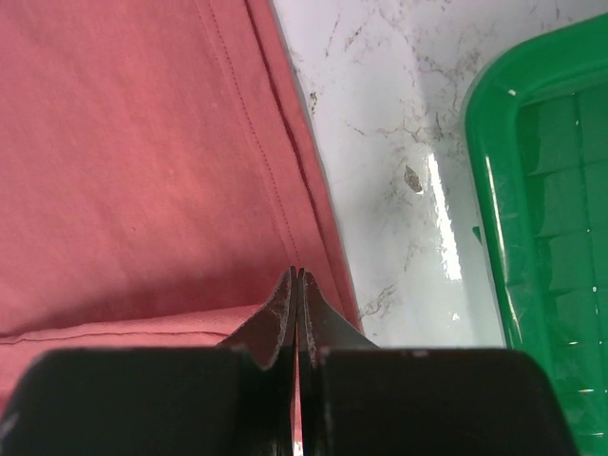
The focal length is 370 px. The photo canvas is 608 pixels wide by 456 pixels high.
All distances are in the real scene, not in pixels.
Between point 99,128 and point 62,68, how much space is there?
0.033 metres

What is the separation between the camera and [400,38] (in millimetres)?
146

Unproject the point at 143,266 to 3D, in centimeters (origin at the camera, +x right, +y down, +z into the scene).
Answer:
(-8.9, 2.1, 20.8)

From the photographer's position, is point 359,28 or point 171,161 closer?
point 359,28

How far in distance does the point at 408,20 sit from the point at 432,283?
0.375ft

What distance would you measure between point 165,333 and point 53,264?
0.085 m

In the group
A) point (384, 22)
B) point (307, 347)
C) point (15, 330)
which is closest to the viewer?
point (307, 347)

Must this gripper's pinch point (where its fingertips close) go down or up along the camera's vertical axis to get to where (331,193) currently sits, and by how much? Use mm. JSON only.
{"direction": "up", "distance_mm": 37}

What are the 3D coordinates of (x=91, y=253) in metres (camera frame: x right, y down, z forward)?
(-0.122, 0.014, 0.214)

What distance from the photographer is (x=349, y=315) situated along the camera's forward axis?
0.190 m

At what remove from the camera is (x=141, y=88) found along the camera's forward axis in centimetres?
17.6

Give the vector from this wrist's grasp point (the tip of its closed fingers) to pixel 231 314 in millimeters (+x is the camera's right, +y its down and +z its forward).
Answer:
(-35, 24, 45)

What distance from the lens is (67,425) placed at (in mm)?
30

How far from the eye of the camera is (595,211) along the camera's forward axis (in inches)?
5.87

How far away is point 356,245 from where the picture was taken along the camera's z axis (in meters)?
0.179

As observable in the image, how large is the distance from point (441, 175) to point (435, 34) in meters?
0.056

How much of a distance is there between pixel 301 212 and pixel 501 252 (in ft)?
0.306

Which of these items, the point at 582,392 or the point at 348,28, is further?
the point at 582,392

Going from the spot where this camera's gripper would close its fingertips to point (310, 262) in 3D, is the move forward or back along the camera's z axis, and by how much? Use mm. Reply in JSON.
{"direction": "forward", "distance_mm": 34}

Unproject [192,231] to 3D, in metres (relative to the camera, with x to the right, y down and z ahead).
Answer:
(-0.057, 0.001, 0.194)

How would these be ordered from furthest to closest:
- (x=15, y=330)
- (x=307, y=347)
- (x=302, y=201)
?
(x=15, y=330)
(x=302, y=201)
(x=307, y=347)

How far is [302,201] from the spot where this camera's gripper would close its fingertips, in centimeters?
4.2

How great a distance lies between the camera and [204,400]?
0.031m

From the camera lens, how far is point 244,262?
0.192 metres

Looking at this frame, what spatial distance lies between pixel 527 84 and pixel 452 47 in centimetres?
6.5

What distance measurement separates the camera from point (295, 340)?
0.276 ft

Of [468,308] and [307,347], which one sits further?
[468,308]
